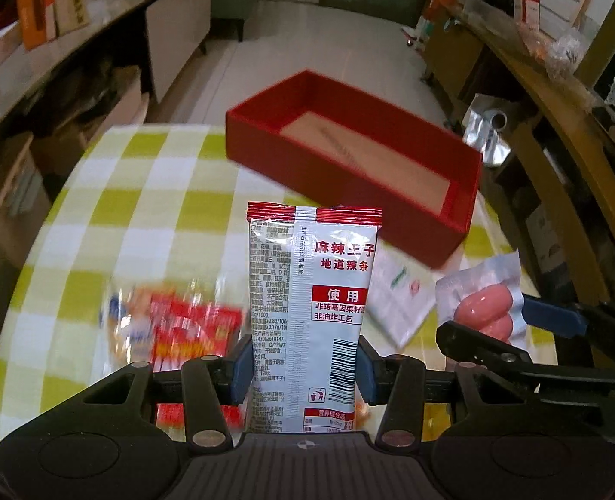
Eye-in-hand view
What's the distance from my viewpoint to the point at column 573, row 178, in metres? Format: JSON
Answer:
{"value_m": 0.453}
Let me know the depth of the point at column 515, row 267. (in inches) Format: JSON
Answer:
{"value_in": 6.6}
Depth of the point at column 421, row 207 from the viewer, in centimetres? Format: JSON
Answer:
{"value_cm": 28.7}
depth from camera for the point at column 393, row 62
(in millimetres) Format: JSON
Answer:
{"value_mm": 1302}
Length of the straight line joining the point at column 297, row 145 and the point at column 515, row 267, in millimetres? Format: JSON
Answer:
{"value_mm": 231}
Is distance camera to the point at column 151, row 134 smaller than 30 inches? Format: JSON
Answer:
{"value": true}
